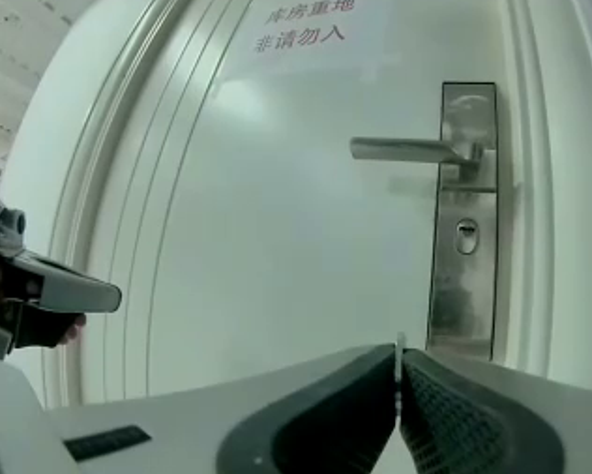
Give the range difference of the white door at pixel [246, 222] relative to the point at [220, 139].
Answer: -6.5 cm
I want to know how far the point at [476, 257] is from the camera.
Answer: 25.1 cm
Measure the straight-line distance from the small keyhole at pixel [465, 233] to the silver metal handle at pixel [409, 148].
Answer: 11.1 cm
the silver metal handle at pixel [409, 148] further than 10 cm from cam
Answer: yes
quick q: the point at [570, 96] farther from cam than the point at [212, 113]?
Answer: no
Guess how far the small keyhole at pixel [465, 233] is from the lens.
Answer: 26.1 cm
